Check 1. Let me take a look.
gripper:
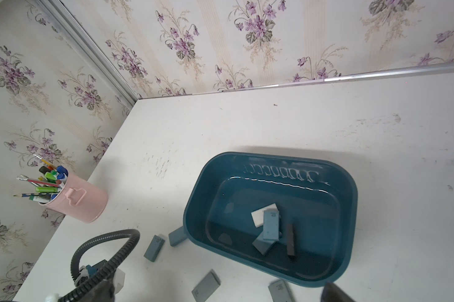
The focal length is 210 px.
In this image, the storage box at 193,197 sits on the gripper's left.
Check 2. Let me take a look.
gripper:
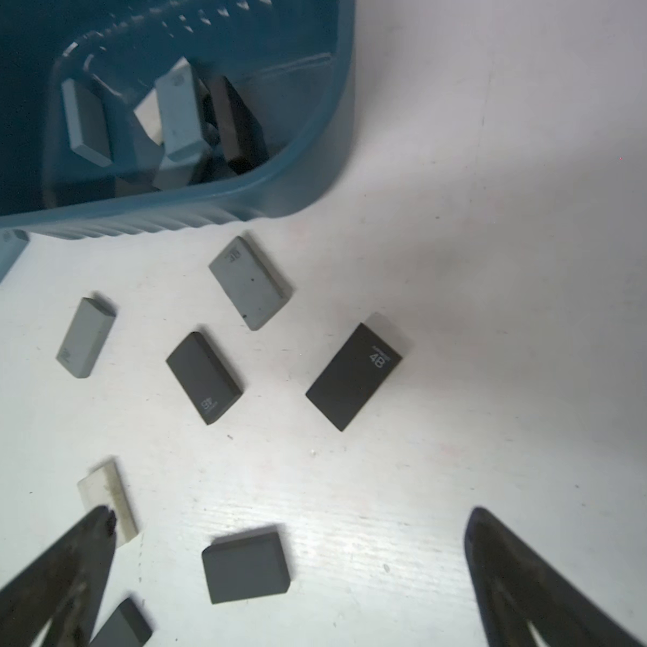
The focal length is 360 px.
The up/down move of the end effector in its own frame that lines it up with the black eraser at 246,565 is 103 mm down.
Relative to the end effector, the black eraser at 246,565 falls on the left.
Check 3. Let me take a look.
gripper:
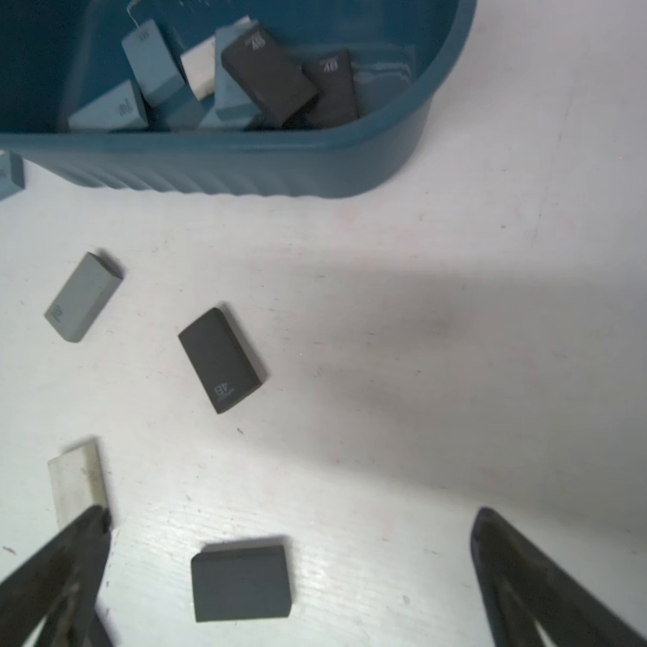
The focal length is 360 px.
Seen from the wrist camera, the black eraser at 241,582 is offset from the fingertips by 20 mm left.
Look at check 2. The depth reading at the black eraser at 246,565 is 190 mm.
